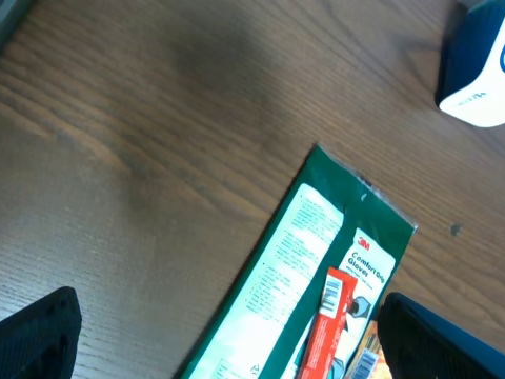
In image coordinates, the gripper lies on the following side of the green packet located at (336, 227): left.
The displacement taking the orange-edged packet located at (340, 282) to the green packet located at (336, 227), expressed in the camera's left/right, up/down and forward/back, is 0.1 cm left, 4.8 cm up and 0.8 cm forward.
